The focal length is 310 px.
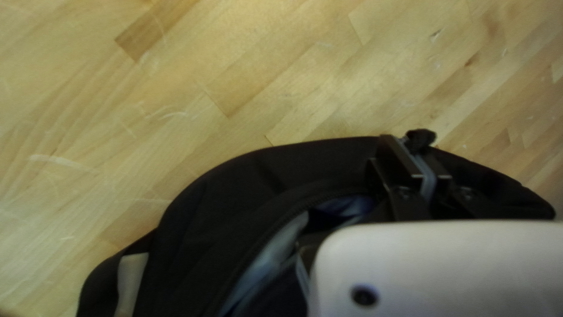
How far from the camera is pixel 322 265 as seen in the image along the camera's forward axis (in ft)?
0.272

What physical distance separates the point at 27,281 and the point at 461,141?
0.405m

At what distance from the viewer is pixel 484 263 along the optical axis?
0.243 feet

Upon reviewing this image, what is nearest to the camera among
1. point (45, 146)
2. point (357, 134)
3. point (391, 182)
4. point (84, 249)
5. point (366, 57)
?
point (391, 182)

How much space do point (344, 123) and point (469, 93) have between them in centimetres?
14.7

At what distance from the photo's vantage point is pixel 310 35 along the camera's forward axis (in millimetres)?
225

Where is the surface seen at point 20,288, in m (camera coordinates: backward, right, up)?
(-0.214, -0.178, -0.094)

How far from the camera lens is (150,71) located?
0.195 meters

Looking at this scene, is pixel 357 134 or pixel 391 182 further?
pixel 357 134

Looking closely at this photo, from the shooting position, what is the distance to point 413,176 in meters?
0.127

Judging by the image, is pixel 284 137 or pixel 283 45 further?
pixel 284 137

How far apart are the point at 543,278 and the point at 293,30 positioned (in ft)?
0.644

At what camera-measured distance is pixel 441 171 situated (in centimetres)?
13.1

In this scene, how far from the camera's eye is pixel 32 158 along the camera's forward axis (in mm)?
189

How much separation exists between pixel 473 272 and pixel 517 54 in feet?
1.122

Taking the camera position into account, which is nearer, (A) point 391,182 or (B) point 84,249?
(A) point 391,182

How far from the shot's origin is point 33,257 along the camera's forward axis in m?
0.210

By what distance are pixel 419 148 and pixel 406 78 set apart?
14.7 cm

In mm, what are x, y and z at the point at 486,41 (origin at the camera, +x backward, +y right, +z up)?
(-292, 201, 107)

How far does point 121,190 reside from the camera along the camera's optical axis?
0.707ft

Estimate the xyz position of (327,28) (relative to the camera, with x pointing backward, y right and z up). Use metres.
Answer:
(-0.228, 0.039, 0.093)

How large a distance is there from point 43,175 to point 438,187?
22.4cm

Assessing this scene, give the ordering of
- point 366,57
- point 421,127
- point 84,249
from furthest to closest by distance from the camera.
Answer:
point 421,127 > point 366,57 > point 84,249
